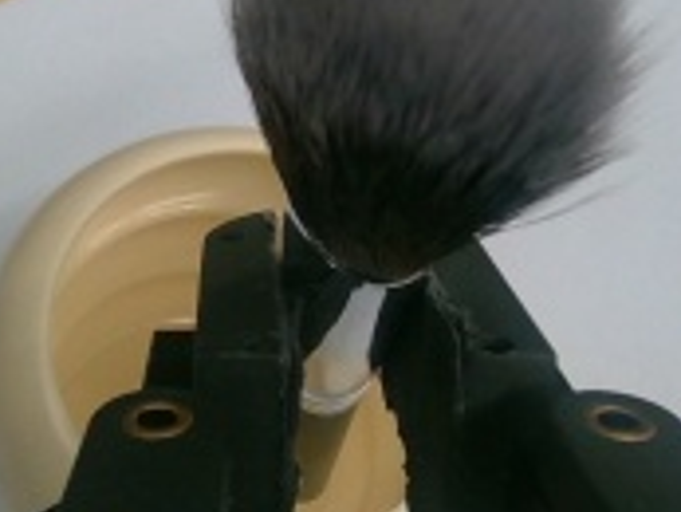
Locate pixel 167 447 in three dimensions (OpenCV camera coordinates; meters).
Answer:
(-0.014, 0.015, 0.068)

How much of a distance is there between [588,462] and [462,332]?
2.1 cm

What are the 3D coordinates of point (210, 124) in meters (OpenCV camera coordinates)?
(-0.046, -0.046, 0.296)

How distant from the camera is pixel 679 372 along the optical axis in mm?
305

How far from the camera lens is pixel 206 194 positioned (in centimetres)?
19.2

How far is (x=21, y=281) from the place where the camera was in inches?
5.90

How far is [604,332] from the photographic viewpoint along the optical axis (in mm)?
303

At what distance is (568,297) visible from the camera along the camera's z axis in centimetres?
30.5

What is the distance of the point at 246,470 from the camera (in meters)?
0.077

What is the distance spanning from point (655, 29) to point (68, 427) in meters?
0.330

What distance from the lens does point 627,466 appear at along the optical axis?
6.8 cm

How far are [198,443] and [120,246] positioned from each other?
0.132m

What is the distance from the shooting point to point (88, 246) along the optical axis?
17.3cm

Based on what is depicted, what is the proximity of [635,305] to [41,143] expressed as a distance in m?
0.212

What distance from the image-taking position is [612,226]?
32.5 cm

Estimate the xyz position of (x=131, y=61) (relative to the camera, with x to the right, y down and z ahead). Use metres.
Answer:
(-0.075, -0.070, 0.298)
